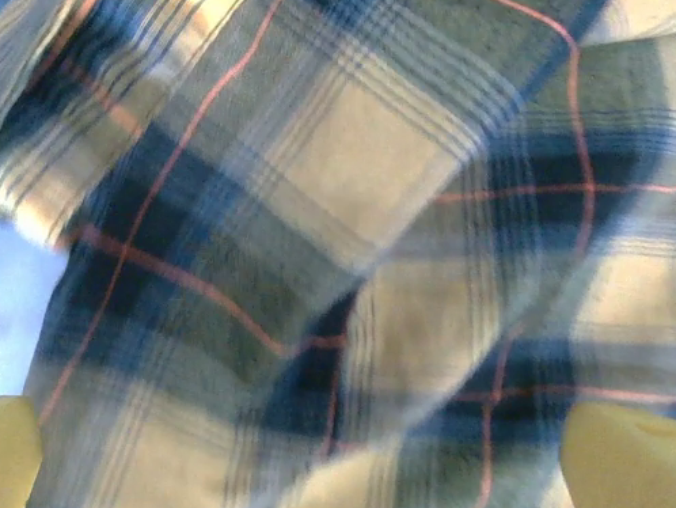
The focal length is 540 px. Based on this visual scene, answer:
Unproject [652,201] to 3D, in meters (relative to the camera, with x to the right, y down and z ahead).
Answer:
(0.140, -0.024, 0.248)

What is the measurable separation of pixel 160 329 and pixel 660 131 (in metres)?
0.22

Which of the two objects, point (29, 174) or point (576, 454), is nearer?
point (576, 454)

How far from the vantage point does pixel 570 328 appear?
0.807 feet

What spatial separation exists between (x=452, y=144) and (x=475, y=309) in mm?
73

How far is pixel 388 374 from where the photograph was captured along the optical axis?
0.677 feet

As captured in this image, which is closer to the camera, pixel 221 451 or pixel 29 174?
pixel 29 174

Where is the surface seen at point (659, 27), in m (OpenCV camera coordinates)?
(0.128, -0.090, 0.218)

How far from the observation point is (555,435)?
24.3cm

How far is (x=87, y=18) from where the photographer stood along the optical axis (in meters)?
0.13

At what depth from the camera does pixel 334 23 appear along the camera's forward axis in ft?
0.50

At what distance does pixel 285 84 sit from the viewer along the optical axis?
15.5 cm

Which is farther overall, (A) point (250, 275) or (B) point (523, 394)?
(B) point (523, 394)

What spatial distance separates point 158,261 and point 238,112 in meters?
0.05

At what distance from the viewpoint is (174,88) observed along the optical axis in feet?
0.48

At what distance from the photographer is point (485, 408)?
237 mm

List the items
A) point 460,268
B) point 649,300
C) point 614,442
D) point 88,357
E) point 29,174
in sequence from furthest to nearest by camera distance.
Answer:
point 649,300
point 460,268
point 88,357
point 29,174
point 614,442

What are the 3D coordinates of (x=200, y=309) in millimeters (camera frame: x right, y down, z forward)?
(-45, 18, 172)

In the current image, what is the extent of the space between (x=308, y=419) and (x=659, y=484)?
133mm

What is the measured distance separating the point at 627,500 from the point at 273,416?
0.13 metres

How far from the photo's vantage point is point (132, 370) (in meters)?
0.17

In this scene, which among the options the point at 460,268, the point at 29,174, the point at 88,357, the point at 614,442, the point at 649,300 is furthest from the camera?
the point at 649,300

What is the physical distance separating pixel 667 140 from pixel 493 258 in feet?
0.33
